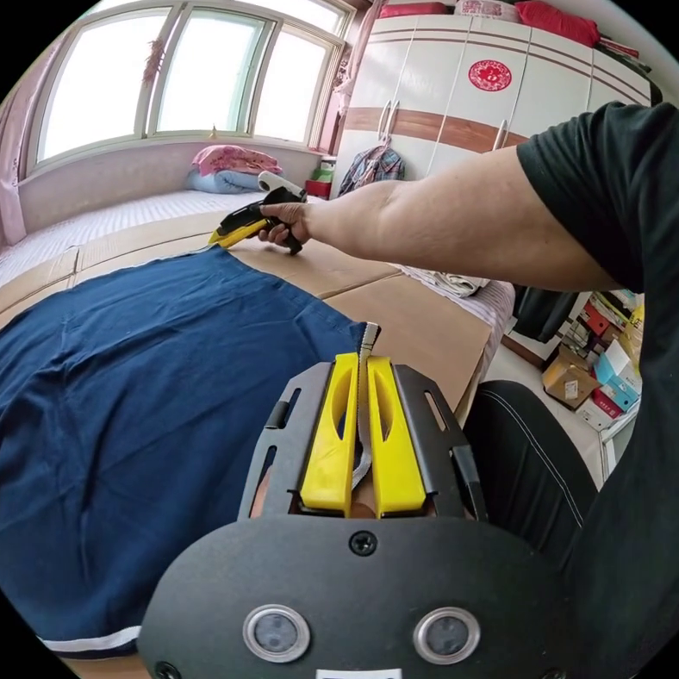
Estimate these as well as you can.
Question: Can you tell how far the spot at x=410, y=171 is from the camera?
A: 2.6m B: 4.3m
Answer: A: 2.6m

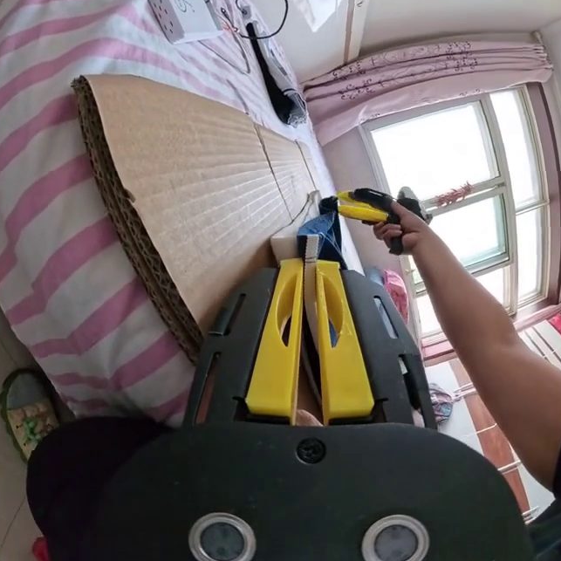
Question: Can you tell how far the spot at x=341, y=76 is from the camera?
A: 1.6m B: 2.4m C: 1.0m
Answer: B: 2.4m

